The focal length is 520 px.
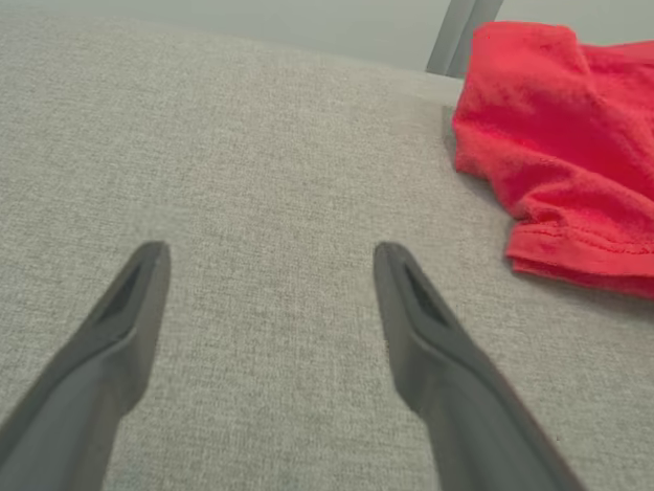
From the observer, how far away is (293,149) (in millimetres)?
278

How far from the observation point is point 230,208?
232mm

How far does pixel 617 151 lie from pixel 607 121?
0.58 inches

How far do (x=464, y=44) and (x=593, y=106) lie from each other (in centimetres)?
51.6

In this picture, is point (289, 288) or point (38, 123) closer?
point (289, 288)

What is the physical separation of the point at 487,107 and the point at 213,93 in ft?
0.52

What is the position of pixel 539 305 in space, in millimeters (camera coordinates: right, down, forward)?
(90, 25, 233)

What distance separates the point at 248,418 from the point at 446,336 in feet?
0.34

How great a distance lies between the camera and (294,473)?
0.521 ft

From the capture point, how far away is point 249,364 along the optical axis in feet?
0.59

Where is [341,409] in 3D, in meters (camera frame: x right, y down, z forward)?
(0.005, 0.056, 0.177)

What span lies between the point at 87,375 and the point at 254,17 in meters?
0.70

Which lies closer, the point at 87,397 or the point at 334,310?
the point at 87,397

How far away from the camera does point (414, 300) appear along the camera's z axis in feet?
0.30

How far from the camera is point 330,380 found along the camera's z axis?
0.18m

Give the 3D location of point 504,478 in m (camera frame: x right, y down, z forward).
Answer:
(0.022, 0.029, 0.066)

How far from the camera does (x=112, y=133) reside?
0.829ft

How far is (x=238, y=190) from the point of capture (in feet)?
0.79

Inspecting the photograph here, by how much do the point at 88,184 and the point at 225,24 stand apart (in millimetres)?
547

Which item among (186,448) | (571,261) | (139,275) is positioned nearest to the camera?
(139,275)

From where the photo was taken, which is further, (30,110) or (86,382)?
(30,110)

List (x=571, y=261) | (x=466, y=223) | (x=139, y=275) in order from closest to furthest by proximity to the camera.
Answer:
(x=139, y=275)
(x=571, y=261)
(x=466, y=223)

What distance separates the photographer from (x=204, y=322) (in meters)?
0.19
